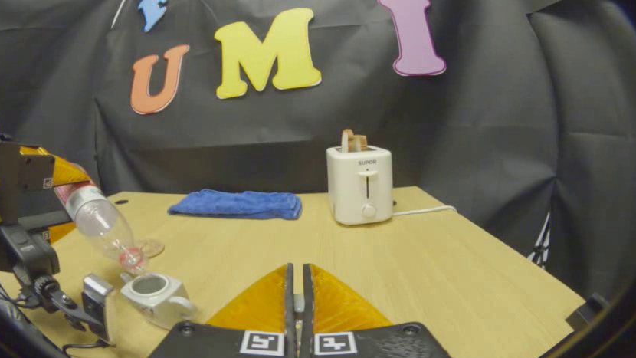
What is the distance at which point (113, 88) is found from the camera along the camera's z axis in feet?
2.520

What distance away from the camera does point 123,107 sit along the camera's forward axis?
78.4cm

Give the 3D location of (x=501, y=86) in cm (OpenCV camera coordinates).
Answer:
(55.6, -29.4, 52.6)

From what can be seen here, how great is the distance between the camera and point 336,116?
2.213 feet

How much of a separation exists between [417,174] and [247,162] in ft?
1.754

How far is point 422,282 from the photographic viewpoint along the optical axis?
10.90 inches

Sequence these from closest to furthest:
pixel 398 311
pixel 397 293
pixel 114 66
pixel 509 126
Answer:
pixel 398 311 < pixel 397 293 < pixel 509 126 < pixel 114 66

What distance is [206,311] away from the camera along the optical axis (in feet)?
0.762

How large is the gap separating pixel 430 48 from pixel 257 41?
0.551 meters

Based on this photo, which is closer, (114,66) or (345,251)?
(345,251)

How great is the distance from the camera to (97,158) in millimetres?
825

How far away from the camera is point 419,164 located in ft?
2.266

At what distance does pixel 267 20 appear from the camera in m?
0.650

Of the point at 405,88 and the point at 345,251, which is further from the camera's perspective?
the point at 405,88

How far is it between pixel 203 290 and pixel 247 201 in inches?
15.11

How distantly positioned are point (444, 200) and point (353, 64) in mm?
534

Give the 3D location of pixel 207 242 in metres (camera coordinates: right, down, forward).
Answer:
(-0.217, 0.148, 0.437)

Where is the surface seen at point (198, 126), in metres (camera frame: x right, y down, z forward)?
(-0.418, -0.201, 0.761)

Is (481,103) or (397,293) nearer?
(397,293)

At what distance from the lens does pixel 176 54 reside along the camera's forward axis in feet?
2.427

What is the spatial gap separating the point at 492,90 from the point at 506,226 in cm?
47.8

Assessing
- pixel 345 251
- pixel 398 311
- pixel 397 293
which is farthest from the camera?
pixel 345 251

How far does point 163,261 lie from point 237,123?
54.4 centimetres
